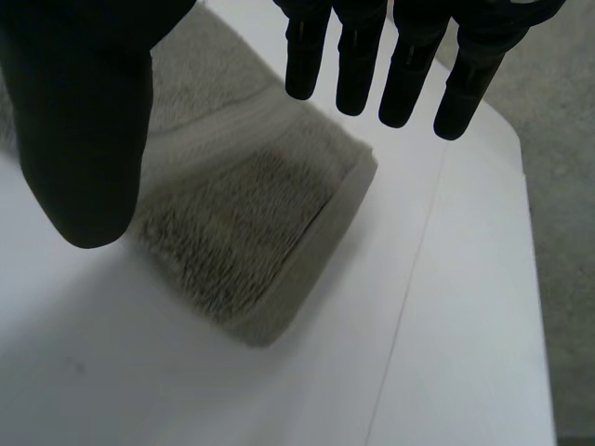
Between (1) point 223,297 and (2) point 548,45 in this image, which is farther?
(2) point 548,45

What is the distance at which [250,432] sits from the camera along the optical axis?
149 mm

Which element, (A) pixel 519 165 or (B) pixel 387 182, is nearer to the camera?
(B) pixel 387 182

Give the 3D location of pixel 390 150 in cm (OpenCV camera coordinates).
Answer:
(8.7, -6.3, 33.0)

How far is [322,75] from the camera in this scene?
34.7 cm

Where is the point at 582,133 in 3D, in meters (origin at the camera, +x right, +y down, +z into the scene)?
(0.463, -0.139, 0.582)

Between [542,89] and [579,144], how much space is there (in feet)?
0.37

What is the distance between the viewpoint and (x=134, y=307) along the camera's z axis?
153 mm

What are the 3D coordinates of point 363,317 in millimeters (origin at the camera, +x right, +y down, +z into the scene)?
(40, 56, 209)

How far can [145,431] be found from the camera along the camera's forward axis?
0.433ft

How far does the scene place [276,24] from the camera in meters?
0.36

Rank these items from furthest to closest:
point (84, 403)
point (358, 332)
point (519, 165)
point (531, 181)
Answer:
point (531, 181) > point (519, 165) > point (358, 332) > point (84, 403)

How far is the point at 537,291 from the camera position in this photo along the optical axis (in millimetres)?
321

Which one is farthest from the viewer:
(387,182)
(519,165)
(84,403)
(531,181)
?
(531,181)

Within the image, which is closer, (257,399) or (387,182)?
(257,399)

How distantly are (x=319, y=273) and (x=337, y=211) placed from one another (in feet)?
0.17

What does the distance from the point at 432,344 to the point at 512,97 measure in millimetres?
536

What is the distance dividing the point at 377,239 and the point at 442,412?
109mm

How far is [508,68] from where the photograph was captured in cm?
57.3

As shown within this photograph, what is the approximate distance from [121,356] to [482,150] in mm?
455

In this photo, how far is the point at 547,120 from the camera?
1.940 feet

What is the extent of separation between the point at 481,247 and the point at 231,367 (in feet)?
0.81

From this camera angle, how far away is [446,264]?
275mm
